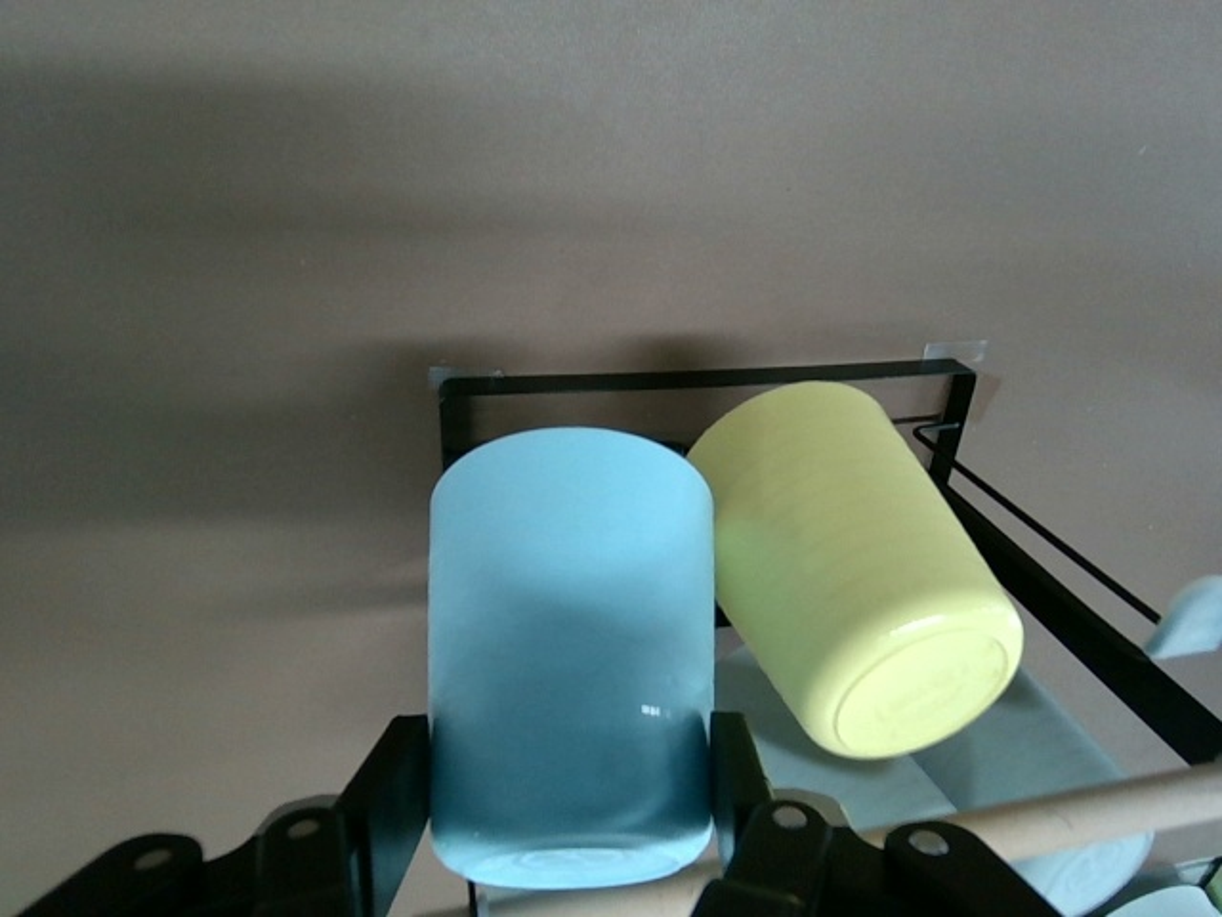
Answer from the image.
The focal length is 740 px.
**Measure the width of the yellow cup from the image. Report lengths in cm.**
The yellow cup is roughly 6.5 cm across.

**If you measured the yellow cup with a tape, what would you get along its longest side in cm?**
Measured along its longest side, the yellow cup is about 10.7 cm.

**What's the depth of the yellow cup in this frame in cm?**
The picture puts the yellow cup at a depth of 17.1 cm.

**How far do you reckon the small light blue handleless tumbler at [569, 549] is from the yellow cup at [875, 619] in cm?**
Straight-line distance, the small light blue handleless tumbler at [569, 549] to the yellow cup at [875, 619]: 7.5 cm.

